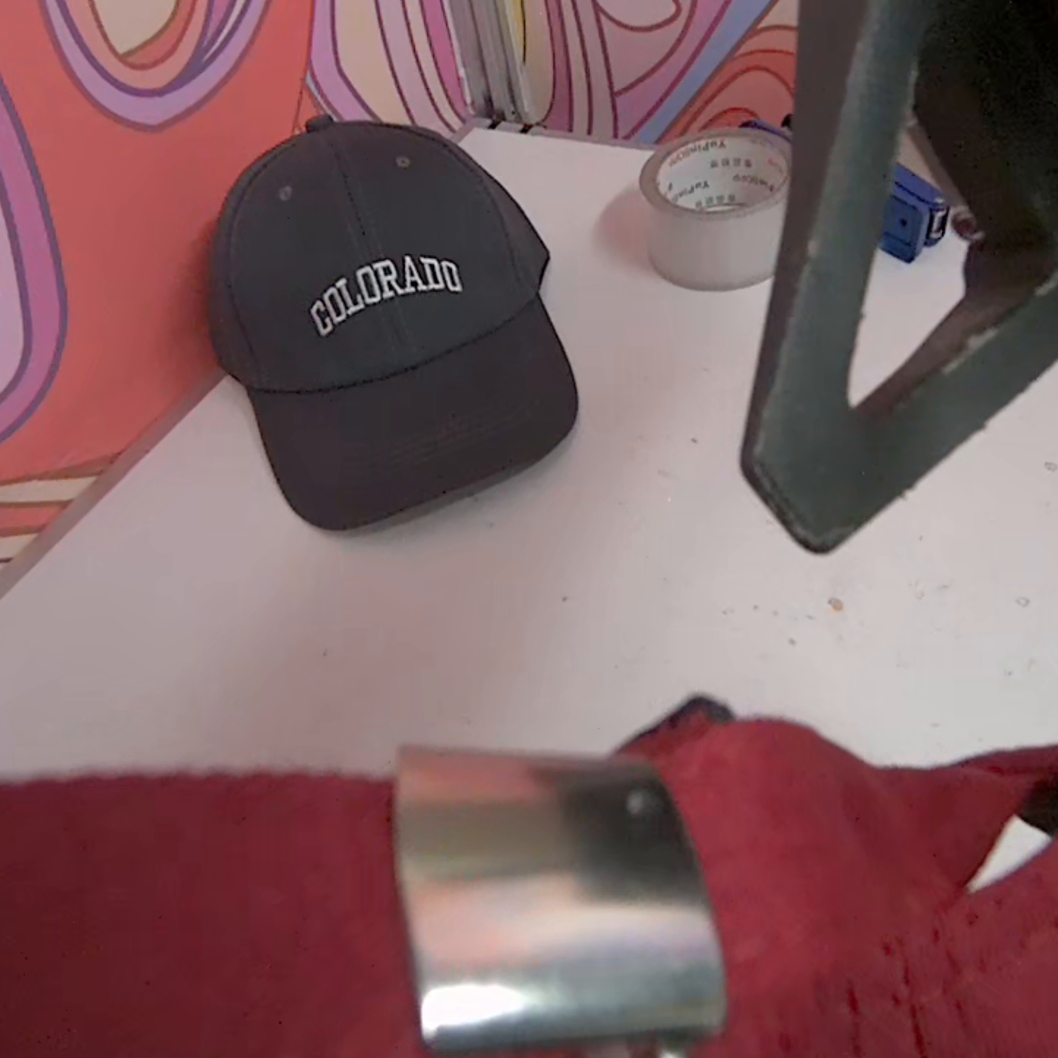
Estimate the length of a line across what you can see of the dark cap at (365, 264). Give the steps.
True size ≈ 20.9 cm
Edge pixels: (310, 125), (457, 492)
Size in pixels = √((457 - 310)² + (492 - 125)²) = 395 px
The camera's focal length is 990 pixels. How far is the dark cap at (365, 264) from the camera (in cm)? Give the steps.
Distance = focal length × true size / size in pixels = 990 × 20.9 / 395 = 52.4 cm
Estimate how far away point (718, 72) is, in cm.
73.3
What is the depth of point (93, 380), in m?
0.556
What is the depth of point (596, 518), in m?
0.476
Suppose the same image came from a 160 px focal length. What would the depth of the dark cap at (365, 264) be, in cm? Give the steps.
Distance = focal length × true size / size in pixels = 160 × 20.9 / 395 = 8.5 cm
